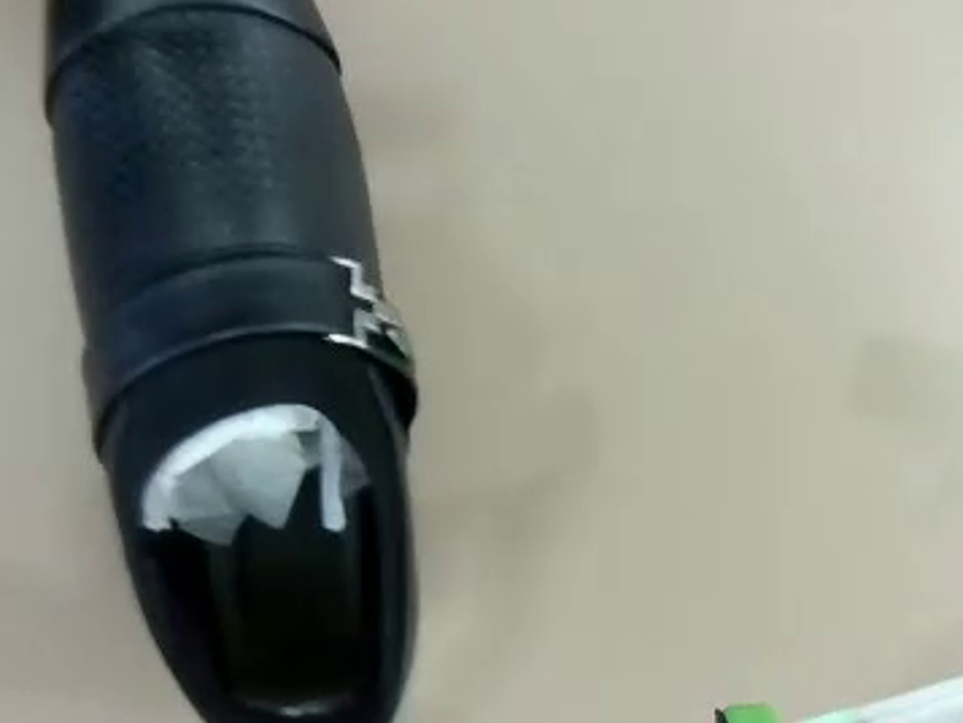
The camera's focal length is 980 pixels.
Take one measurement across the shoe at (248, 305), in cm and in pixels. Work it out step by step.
Actual size ≈ 7.4 cm
Edge pixels: (85, 329), (382, 287)
Size in the image = √((382 - 85)² + (329 - 287)²) = 300 px
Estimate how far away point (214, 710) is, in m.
0.239
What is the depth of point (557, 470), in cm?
33.4
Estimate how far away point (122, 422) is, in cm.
21.8
